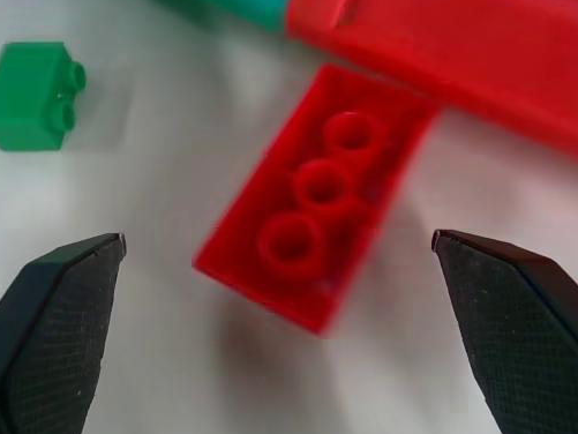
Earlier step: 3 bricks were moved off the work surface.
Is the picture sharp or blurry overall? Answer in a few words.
Somewhat blurry overall
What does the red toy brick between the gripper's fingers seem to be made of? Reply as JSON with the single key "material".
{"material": "plastic"}
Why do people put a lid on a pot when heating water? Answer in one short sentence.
A lid keeps the heat in, so the water boils sooner.
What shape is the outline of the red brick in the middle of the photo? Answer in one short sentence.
Its outline is a rectangle.
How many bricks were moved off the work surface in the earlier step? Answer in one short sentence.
3 bricks were moved off the work surface.
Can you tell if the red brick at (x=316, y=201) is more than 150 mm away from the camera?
No.
